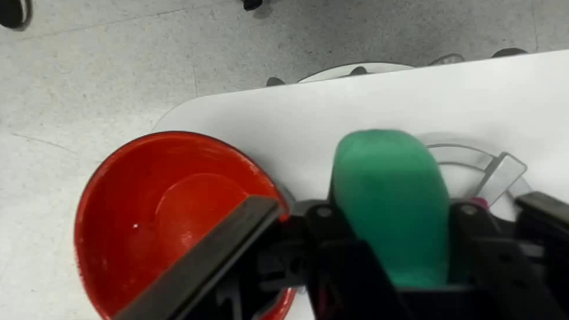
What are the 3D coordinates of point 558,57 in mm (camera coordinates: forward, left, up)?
(312, -206, 77)

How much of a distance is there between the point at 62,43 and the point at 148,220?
2.266ft

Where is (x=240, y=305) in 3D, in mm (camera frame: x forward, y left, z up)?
(100, 10, -33)

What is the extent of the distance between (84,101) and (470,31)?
74.9 cm

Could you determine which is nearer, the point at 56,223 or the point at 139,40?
the point at 139,40

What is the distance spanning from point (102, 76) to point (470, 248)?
2.927 ft

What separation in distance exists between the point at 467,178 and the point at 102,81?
0.764 meters

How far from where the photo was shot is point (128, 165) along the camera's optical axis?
0.309 meters

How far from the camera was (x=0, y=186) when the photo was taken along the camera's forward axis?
94.7cm

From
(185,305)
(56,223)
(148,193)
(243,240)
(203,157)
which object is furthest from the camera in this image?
(56,223)

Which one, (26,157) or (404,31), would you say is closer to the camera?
(404,31)

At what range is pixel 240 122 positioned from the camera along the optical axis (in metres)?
0.365

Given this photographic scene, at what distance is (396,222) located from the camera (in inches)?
5.05

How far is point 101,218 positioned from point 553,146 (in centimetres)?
34.4

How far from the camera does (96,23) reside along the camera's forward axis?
2.833 ft

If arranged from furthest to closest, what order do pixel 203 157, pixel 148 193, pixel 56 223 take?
1. pixel 56 223
2. pixel 148 193
3. pixel 203 157

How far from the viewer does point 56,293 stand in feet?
3.088

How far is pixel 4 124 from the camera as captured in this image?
93.0 cm

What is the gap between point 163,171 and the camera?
1.085 feet

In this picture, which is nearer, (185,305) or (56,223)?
(185,305)

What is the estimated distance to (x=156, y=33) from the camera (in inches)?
32.99

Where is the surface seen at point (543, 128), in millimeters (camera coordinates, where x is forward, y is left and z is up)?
(319, -197, 24)

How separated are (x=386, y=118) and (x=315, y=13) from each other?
1.609ft
